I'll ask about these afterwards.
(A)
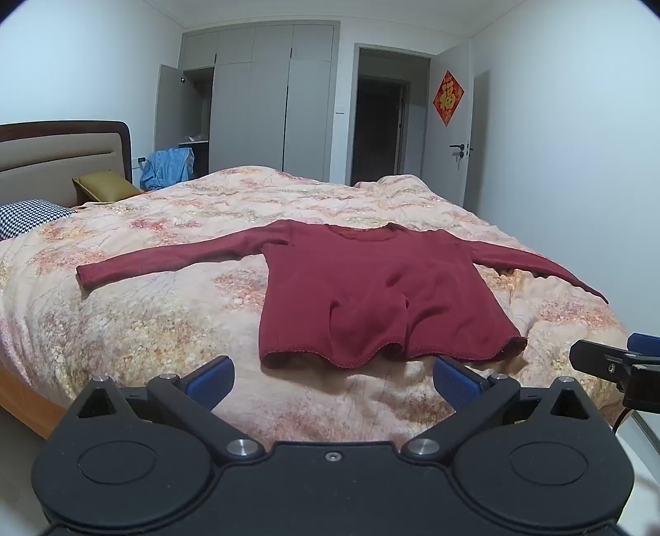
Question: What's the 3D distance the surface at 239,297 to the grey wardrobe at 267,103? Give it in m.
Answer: 2.97 m

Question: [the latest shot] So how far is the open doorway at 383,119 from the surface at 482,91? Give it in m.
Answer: About 2.09 m.

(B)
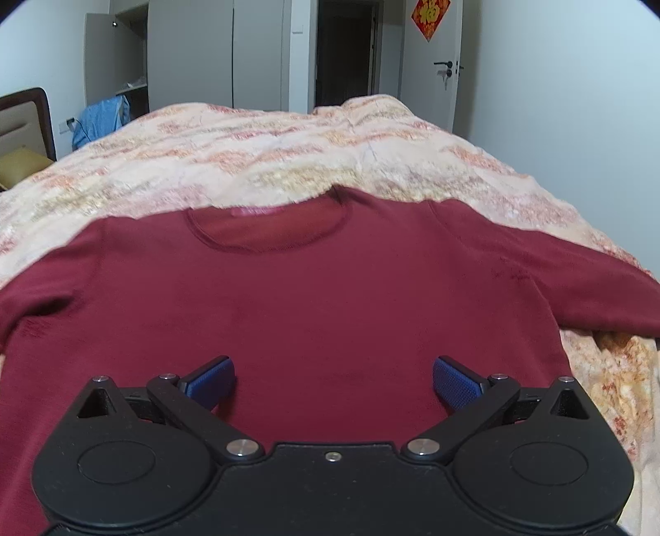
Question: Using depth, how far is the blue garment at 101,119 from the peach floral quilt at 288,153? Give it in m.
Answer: Straight line: 2.30 m.

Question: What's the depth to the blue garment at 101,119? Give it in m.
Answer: Looks like 1.63 m.

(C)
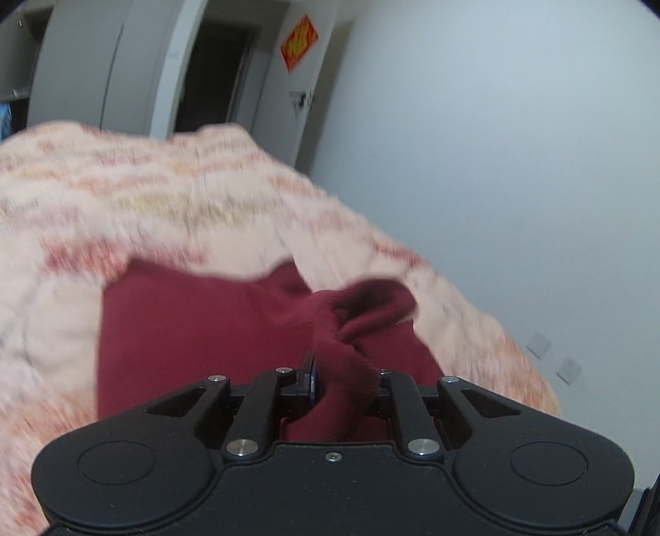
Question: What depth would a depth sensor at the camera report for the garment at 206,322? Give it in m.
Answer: Around 0.22 m.

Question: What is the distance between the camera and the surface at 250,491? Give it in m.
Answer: The surface at 250,491 sits about 0.05 m away.

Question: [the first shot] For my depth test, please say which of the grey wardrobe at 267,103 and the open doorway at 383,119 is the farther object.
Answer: I'd go with the open doorway.

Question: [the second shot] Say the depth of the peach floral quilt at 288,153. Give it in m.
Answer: Maybe 0.52 m.

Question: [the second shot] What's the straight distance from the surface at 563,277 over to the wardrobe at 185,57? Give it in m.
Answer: Around 2.90 m.

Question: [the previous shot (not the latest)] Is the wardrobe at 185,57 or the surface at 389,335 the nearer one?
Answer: The surface at 389,335 is nearer the lens.

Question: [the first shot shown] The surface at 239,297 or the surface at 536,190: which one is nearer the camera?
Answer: The surface at 239,297 is closer.

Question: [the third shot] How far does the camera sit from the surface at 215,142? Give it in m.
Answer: Its depth is about 1.08 m.

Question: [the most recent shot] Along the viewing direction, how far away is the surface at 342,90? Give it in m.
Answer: Around 2.08 m.

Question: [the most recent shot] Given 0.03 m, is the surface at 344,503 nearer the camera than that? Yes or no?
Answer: No

